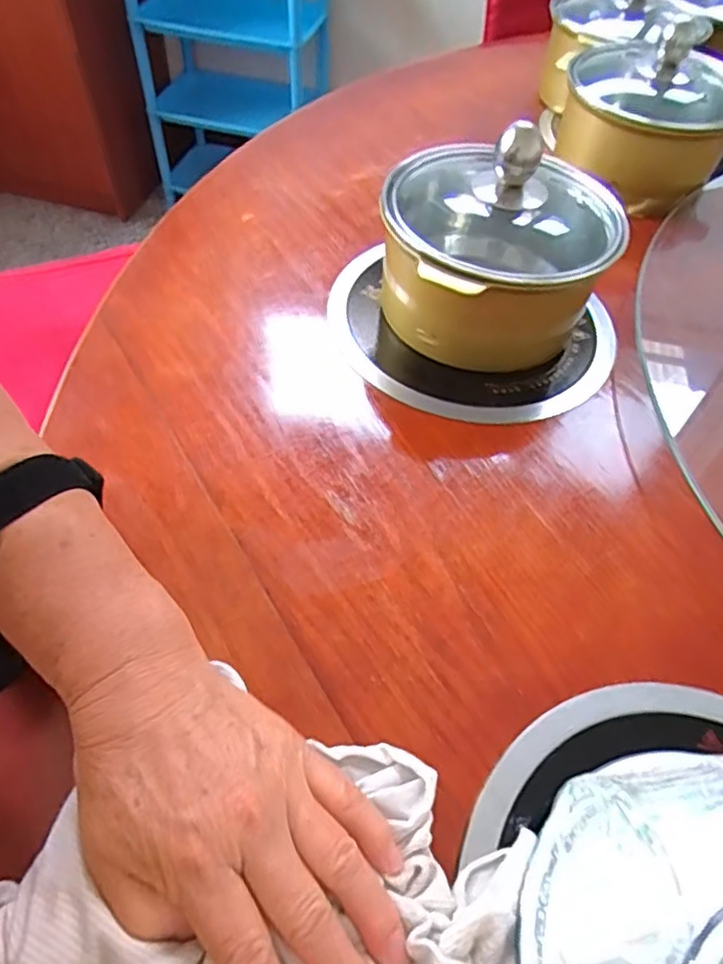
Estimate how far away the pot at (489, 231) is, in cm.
44.0
